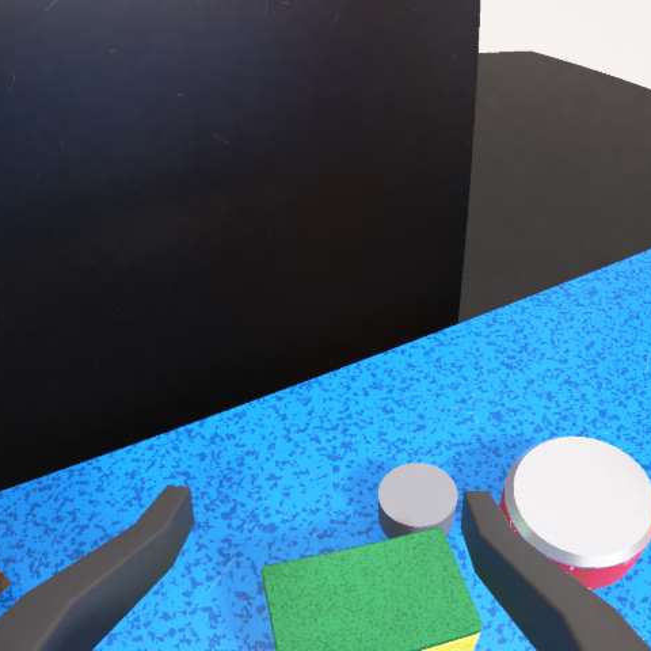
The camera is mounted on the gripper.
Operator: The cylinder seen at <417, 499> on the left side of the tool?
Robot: No.
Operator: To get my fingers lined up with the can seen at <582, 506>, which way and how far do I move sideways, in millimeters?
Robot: From here, 122 mm right.
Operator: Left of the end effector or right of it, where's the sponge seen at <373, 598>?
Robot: Right, that's it.
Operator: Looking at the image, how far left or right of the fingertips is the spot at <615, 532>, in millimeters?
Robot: Close to 135 mm right.
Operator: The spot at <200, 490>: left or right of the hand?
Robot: For the spot at <200, 490>, it's left.
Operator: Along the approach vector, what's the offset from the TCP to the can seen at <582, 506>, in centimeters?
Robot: 8.5 cm more.
